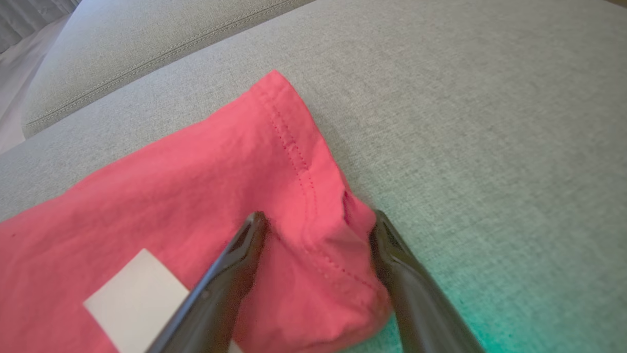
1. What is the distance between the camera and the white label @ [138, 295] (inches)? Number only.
3.4
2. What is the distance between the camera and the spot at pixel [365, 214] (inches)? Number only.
3.6
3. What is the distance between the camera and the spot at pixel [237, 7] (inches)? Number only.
14.8
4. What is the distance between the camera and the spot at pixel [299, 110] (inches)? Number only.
4.6
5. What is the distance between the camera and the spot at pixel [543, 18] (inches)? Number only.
6.4
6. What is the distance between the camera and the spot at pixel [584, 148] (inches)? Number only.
3.9
